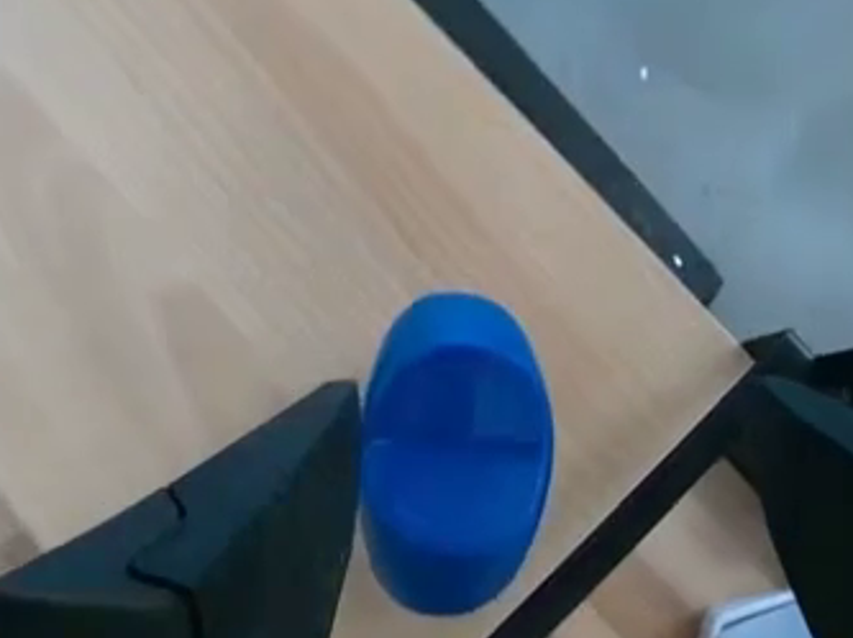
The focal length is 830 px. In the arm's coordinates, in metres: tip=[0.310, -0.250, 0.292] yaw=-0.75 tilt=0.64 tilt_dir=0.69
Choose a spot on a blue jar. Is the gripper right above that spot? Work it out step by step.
Blue jar: pixel (454, 452)
Where the gripper would land: (516, 443)
Error right in the picture ≈ -0.014 m
Error up in the picture ≈ -0.002 m
Picture right, in the arm's axes = (cos(yaw), sin(yaw)) = (cos(-0.75), sin(-0.75)) = (0.732, -0.682)
Picture up, in the arm's axes = (-sin(yaw), cos(yaw)) = (0.682, 0.732)
Move = error right × picture right + error up × picture up = -0.014 × (0.732, -0.682) + (-0.002) × (0.682, 0.732) = (-0.012, 0.008) m
Goal = tip + move = (0.310, -0.250) + (-0.012, 0.008) = (0.298, -0.242) m
Distance to move = √((-0.012)² + 0.008²) = 0.014 m
Lined up (within 0.02 m)? 0.014 < 0.02, so yes
